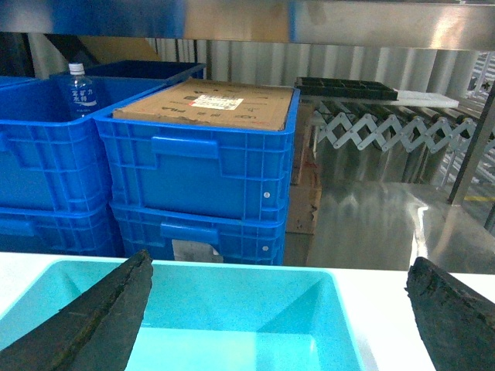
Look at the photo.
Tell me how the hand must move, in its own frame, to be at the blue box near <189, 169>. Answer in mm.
114 to the left, 146 down and 368 forward
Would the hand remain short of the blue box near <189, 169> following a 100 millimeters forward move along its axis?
yes
